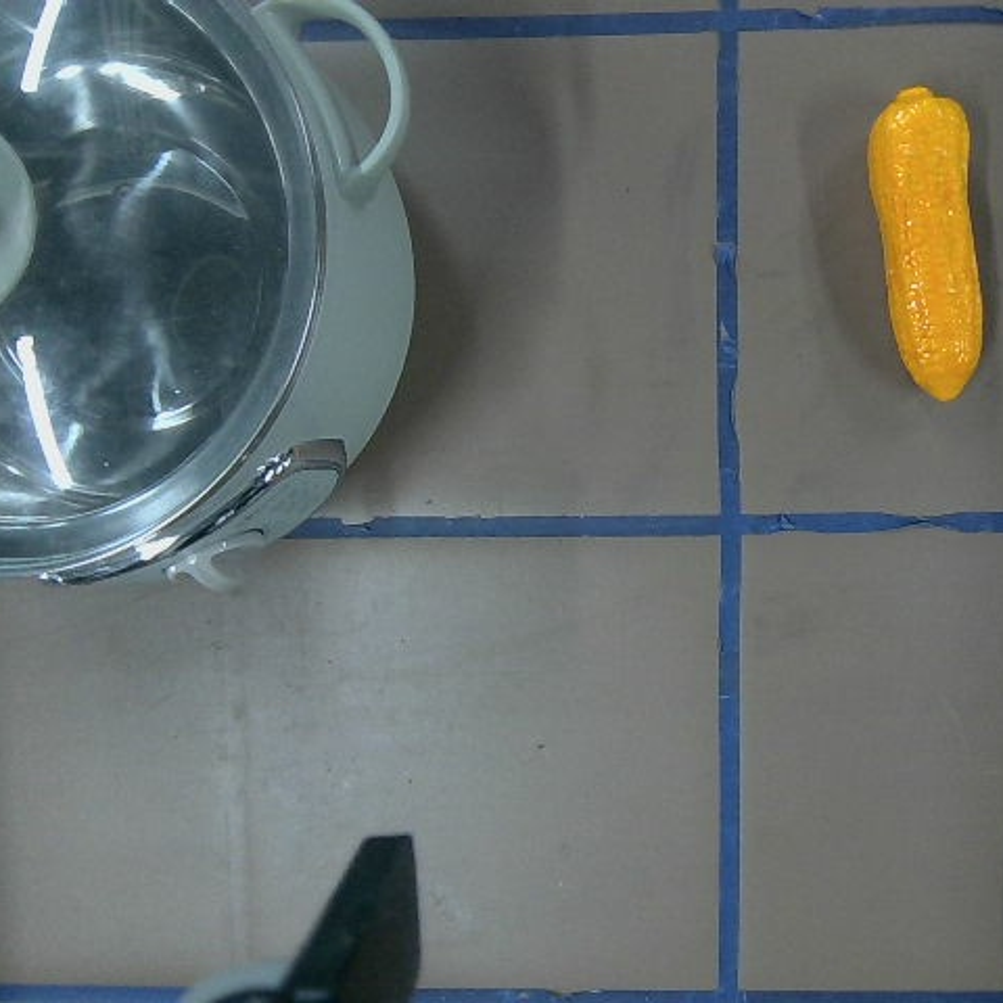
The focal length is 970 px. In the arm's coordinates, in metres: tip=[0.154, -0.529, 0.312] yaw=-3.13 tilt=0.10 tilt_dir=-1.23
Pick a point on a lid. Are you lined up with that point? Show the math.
Lid: pixel (101, 134)
Going straight down, the gripper lands at: (683, 622)
Offset right in the picture ≈ -0.214 m
Offset up in the picture ≈ 0.198 m
Picture right, in the arm's axes = (cos(yaw), sin(yaw)) = (cos(-3.13), sin(-3.13)) = (-1.000, -0.012)
Picture up, in the arm's axes = (-sin(yaw), cos(yaw)) = (0.012, -1.000)
Move = offset right × picture right + offset up × picture up = -0.214 × (-1.000, -0.012) + 0.198 × (0.012, -1.000) = (0.216, -0.195) m
Target = tip + move = (0.154, -0.529) + (0.216, -0.195) = (0.370, -0.724) m
Length of the move = √(0.216² + (-0.195)²) = 0.291 m
Lined up (within 0.02 m)? 0.291 ≥ 0.02, so no
